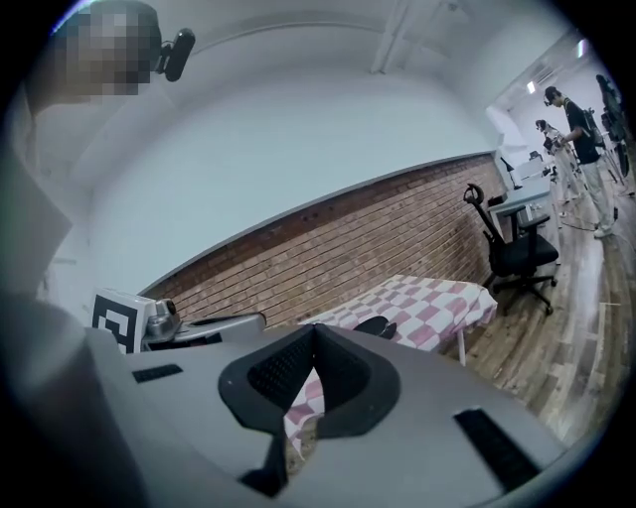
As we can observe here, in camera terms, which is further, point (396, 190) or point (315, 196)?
point (396, 190)

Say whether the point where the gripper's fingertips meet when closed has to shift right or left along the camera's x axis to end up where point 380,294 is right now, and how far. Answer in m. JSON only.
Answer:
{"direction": "right", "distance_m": 0.366}

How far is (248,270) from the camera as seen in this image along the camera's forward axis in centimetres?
93.1

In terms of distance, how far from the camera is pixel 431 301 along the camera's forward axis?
1.647ft

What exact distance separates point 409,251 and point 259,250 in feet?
3.51

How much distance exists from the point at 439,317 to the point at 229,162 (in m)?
1.36

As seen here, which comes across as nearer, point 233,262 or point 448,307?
point 448,307

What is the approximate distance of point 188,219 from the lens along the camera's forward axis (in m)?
0.78

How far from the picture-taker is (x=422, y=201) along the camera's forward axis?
3.527 feet

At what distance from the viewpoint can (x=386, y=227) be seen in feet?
3.37

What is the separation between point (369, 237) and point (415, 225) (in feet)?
1.40

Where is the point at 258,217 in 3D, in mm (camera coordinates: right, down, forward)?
(-346, -197, 824)

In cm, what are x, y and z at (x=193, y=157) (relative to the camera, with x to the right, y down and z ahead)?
(-92.6, -70.0, 80.7)

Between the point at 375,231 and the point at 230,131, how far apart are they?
131.0 cm

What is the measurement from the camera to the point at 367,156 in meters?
0.91

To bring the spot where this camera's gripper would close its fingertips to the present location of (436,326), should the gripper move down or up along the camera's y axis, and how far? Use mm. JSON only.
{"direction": "down", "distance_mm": 186}

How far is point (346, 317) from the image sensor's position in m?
0.75

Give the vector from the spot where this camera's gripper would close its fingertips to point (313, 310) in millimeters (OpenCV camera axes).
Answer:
(-27, 328, 833)

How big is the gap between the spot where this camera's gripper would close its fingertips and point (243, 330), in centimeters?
7.8

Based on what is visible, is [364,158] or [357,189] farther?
[357,189]

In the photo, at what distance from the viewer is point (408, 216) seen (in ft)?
3.44

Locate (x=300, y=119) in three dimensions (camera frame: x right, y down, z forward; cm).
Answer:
(-13.4, -97.9, 89.5)

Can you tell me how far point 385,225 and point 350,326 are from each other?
741 millimetres

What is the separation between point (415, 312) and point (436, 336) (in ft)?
0.48

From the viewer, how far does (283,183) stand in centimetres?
85.0
